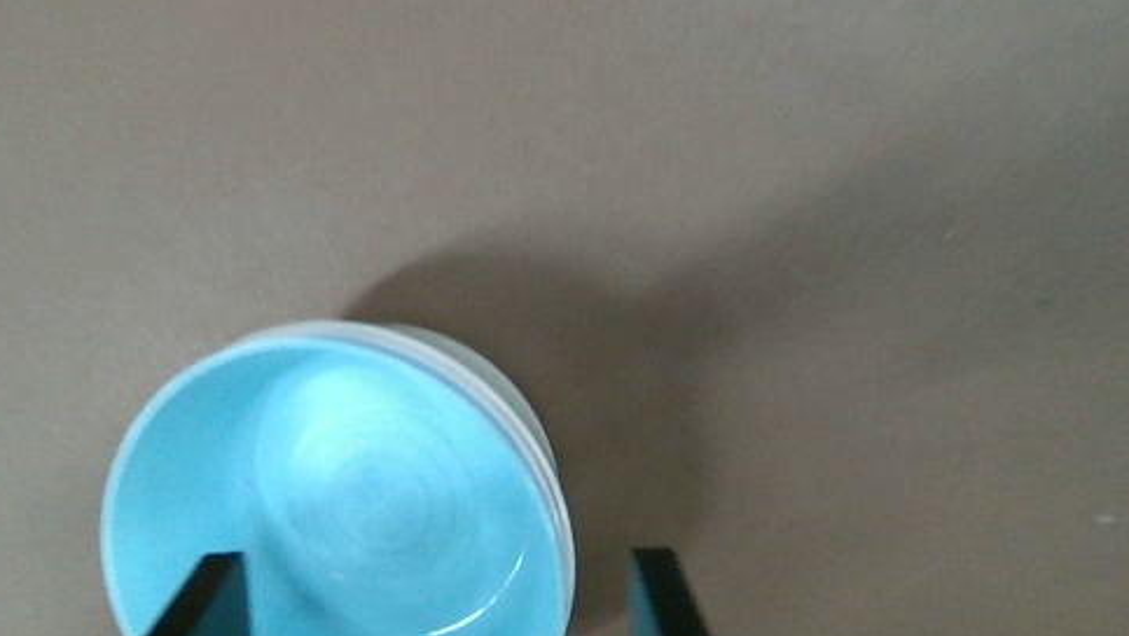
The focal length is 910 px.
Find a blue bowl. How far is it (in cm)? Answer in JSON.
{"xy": [377, 468], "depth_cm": 24.5}
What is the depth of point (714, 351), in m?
0.24
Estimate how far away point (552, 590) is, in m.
0.22
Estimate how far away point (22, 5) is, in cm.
26.8
